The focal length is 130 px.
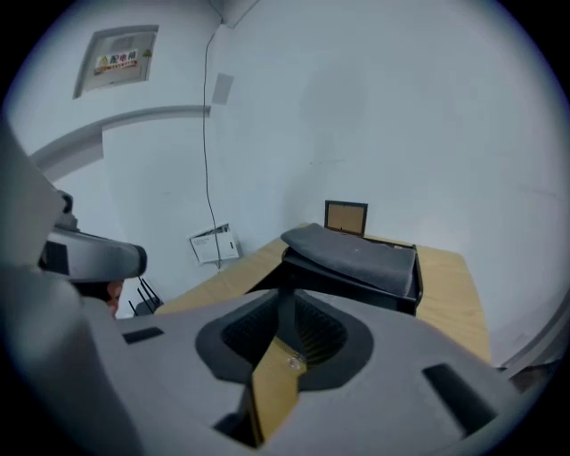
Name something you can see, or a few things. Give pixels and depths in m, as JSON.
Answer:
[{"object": "electrical box", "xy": [215, 244], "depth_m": 0.810}, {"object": "small dark-framed brown panel", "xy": [346, 217], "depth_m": 0.438}]

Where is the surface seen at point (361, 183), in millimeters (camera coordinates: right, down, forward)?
(235, -131, 376)

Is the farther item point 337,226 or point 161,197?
point 161,197

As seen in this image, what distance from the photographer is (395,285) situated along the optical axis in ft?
0.47

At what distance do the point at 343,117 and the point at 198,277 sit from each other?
1194 mm

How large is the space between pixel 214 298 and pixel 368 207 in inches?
19.41

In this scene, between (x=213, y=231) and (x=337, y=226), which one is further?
(x=213, y=231)

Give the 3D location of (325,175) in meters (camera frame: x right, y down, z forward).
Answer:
(0.141, -0.178, 0.448)

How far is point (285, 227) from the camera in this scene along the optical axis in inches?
26.82

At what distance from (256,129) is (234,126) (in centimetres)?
22.9

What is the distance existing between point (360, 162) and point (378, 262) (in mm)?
311

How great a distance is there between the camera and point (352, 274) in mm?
187

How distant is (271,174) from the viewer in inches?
24.61

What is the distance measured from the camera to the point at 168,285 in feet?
2.27

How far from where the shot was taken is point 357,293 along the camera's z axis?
190 mm

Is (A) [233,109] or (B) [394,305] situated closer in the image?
(B) [394,305]

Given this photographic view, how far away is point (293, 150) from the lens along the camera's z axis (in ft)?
1.64

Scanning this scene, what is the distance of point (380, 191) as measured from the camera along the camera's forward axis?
34.4 cm
